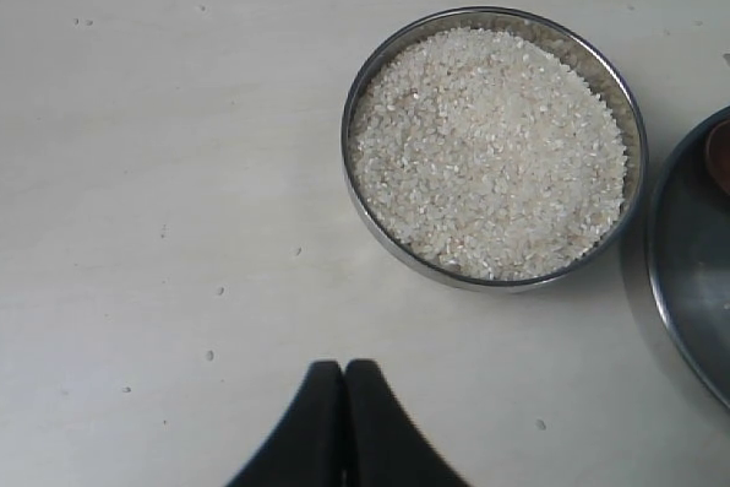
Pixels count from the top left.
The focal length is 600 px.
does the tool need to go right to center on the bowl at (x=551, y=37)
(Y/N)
Y

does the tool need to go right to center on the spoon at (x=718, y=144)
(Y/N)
Y

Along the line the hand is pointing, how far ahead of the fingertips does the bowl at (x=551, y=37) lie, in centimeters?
21 cm

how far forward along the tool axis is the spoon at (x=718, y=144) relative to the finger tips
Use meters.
0.23 m

